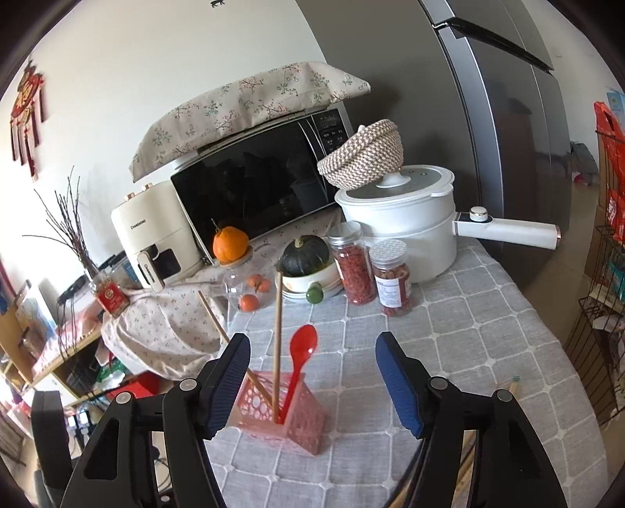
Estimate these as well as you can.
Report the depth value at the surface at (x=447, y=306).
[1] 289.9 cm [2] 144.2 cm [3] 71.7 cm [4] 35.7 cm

4

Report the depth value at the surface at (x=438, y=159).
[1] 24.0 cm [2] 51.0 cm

2

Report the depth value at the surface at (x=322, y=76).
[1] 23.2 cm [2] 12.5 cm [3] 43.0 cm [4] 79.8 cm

3

